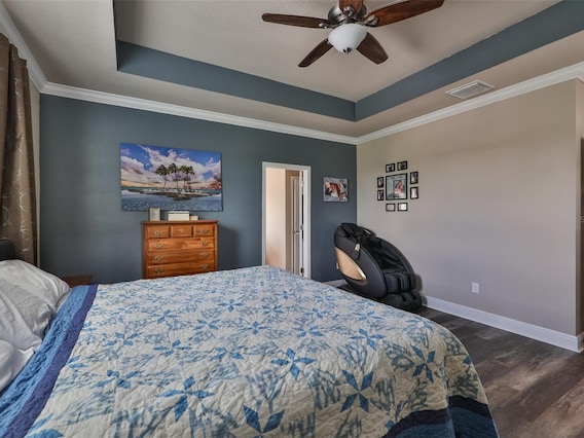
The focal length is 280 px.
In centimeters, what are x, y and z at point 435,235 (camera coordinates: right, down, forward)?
(193, 23, 387)

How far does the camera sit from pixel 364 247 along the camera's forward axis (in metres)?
4.03

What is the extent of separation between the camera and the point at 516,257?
10.1 feet

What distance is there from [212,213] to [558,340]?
397 cm

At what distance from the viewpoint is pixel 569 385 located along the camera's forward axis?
2165mm

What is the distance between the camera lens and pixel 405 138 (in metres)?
4.24

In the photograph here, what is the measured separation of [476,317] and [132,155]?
14.7ft

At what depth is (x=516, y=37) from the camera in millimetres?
2442

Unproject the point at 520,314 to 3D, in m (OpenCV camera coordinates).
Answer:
(2.42, 1.01, 3.05)

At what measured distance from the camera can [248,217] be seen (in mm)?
4057

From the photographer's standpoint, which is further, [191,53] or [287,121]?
[287,121]

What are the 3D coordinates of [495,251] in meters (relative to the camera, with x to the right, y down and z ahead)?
(2.30, 0.37, 3.26)

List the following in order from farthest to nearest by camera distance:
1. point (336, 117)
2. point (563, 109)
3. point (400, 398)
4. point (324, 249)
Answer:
point (324, 249) > point (336, 117) > point (563, 109) > point (400, 398)

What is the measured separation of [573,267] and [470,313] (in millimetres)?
1136

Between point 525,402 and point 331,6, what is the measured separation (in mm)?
3216

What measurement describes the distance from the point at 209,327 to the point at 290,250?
165 inches

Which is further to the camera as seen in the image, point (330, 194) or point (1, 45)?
point (330, 194)

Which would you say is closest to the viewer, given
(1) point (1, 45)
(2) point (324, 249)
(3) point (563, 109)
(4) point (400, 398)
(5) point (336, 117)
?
(4) point (400, 398)

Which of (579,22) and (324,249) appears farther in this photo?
(324,249)

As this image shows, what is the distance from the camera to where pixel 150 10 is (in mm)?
2212

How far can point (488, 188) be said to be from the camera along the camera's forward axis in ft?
10.8

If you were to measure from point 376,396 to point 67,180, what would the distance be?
3.50m

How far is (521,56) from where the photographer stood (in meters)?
2.44
